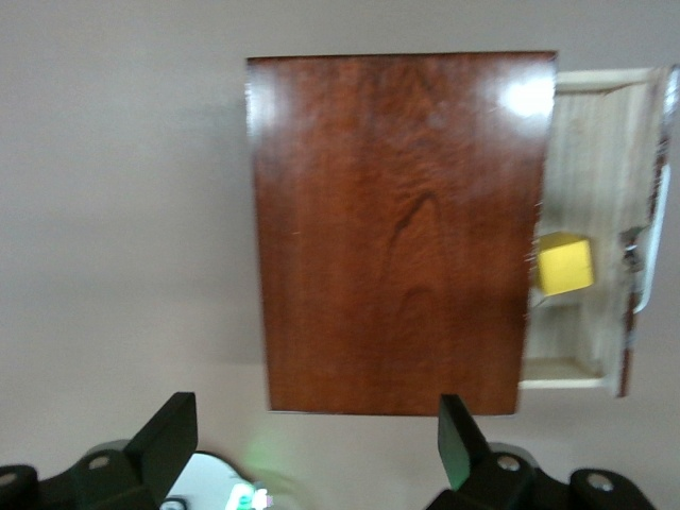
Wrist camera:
Question: Find the depth of the spot at pixel (466,342). (in cm) Tell me briefly.
Answer: Estimated at 39.9 centimetres.

Question: Please tell me the depth of the spot at pixel (514,200) as seen from the camera. (in cm) Tell me briefly.
Answer: About 36.2 centimetres.

Question: Looking at this photo, would you say the spot at pixel (640,386) is nearer to the camera than the spot at pixel (455,141)?
Answer: No.

Question: Could you figure out which of the spot at pixel (294,379) and the spot at pixel (383,421) is farther away? Answer in a sentence.
Answer: That would be the spot at pixel (383,421).

Question: How much is the distance from the spot at pixel (514,200) to the spot at pixel (294,379)? (in cm) Tell me briefly.
Answer: Straight line: 27.4 centimetres.

Question: I'm checking: the spot at pixel (412,495) further than 50 centimetres from the camera?
Answer: Yes.

Question: what's the real distance the spot at pixel (455,141) to the spot at pixel (412,495)
(in cm) Answer in a sentence.
Answer: That's roughly 62.2 centimetres.

Question: how far between the spot at pixel (383,421) and the spot at pixel (466,342)
(in cm) Answer in a sentence.
Answer: The distance is about 33.5 centimetres.

